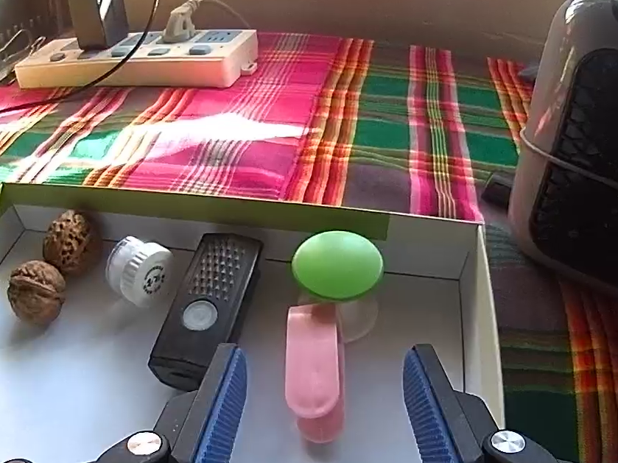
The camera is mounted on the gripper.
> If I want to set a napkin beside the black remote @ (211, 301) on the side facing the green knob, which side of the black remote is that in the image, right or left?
right
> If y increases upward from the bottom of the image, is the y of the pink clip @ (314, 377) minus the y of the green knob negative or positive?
negative
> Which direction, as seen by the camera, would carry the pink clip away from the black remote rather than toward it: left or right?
right
